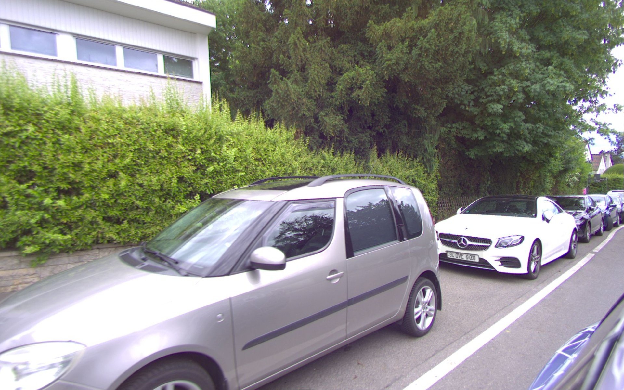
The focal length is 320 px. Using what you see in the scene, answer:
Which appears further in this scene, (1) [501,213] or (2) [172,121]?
(1) [501,213]

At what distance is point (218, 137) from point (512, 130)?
9.37m

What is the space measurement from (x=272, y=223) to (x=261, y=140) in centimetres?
275

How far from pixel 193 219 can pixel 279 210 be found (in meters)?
1.16

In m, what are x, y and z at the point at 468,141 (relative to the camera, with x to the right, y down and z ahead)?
(5.80, -1.73, 11.61)

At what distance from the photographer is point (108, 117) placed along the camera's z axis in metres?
4.60

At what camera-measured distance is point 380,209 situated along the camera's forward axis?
10.4 feet

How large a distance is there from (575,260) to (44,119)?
389 inches

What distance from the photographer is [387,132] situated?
355 inches

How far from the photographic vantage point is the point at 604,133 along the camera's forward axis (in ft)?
46.3

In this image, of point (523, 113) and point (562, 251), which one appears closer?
point (562, 251)

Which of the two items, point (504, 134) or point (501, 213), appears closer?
point (501, 213)

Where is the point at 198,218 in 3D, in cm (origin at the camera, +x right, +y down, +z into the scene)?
(-106, 26, 311)

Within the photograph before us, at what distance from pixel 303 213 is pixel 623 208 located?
20.3 meters

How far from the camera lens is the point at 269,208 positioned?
7.54 feet

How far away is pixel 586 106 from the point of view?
1441cm

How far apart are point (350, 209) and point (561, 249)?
612 cm

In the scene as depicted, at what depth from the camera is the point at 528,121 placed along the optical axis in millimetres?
11611

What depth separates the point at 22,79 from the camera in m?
4.34

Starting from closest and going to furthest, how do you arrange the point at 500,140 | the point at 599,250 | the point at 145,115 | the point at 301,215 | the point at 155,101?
the point at 301,215 < the point at 145,115 < the point at 155,101 < the point at 599,250 < the point at 500,140

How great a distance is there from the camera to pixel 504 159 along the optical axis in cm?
1432

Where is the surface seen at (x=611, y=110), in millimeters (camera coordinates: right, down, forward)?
(13735, -3544, 14602)

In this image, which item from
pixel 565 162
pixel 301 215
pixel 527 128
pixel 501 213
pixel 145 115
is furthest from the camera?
pixel 565 162
